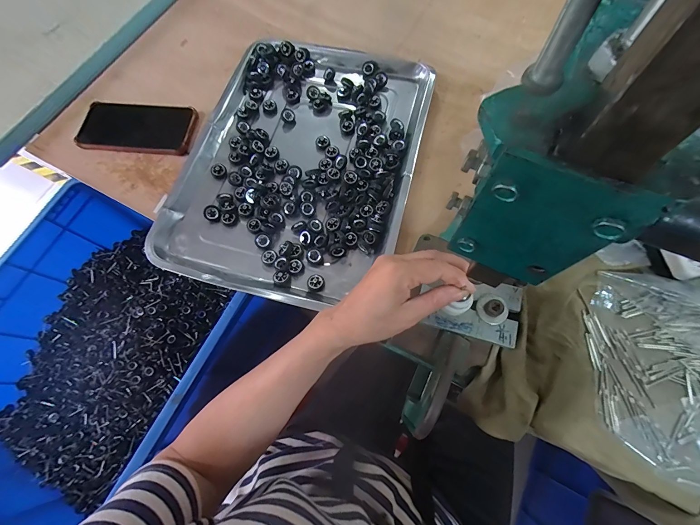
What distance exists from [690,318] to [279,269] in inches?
16.90

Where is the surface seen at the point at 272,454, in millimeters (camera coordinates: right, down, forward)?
(-97, 241, 407)

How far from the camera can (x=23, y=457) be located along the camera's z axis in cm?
66.7

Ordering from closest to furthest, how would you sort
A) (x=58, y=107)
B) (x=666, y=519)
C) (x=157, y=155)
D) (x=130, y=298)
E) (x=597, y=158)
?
(x=597, y=158)
(x=666, y=519)
(x=157, y=155)
(x=58, y=107)
(x=130, y=298)

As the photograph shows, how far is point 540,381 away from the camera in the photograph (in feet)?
1.067

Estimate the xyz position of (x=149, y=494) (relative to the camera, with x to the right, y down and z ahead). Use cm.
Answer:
(-14.9, 17.3, 24.1)

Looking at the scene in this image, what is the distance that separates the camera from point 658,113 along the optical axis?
0.083m

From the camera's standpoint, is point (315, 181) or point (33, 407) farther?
point (33, 407)

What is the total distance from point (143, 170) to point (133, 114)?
90 millimetres

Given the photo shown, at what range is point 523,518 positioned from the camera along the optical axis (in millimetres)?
892

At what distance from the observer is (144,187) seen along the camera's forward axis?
17.44 inches

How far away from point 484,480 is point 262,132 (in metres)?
0.559

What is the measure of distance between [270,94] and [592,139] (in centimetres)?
47.4

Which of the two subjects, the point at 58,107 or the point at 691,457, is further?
the point at 58,107

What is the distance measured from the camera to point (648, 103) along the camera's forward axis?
0.268 ft

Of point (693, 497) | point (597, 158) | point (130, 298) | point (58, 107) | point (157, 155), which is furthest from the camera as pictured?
point (130, 298)

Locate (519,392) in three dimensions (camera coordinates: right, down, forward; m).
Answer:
(0.159, 0.122, 0.303)

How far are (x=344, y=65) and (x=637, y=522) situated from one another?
0.826m

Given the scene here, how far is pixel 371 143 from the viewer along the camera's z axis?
431mm

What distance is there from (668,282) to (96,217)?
38.87 inches

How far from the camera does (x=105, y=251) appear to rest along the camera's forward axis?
0.792 meters

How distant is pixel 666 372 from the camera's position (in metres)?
0.318

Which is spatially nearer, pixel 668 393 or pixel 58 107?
pixel 668 393
